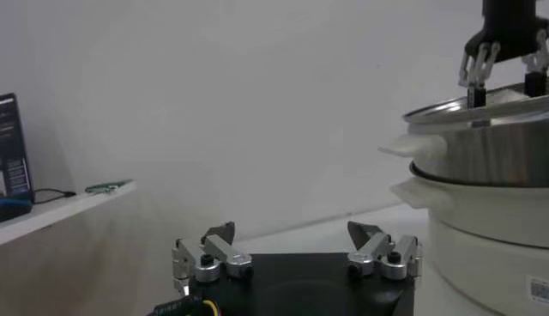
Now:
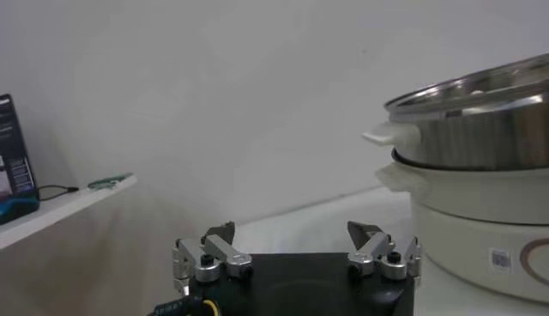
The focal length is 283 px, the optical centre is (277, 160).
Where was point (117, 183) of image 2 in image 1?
[115, 188]
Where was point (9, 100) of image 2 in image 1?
[13, 100]
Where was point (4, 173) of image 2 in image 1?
[1, 173]
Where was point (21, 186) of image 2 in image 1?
[17, 188]
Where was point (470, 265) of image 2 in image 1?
[499, 293]
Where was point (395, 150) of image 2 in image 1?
[413, 164]
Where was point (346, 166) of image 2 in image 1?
[354, 181]
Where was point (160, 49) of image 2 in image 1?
[169, 54]
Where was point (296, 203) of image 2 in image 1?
[300, 218]
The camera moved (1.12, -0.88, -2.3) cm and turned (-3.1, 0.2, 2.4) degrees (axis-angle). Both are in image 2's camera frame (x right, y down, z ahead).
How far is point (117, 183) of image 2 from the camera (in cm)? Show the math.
In image 1: (115, 188)
Lens distortion: small
Without the rotation = (115, 188) rotated by (3.1, -0.2, -2.4) degrees = (115, 179)
Shift in y = 179 − 183 = -4 px, too small to triangulate
Depth ≈ 53.9 cm
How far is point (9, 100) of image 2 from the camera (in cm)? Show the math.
In image 1: (13, 100)
Lens distortion: small
Without the rotation = (13, 100) rotated by (3.1, -0.2, -2.4) degrees = (5, 95)
Shift in y = 95 − 100 = -5 px, too small to triangulate
Depth ≈ 63.7 cm
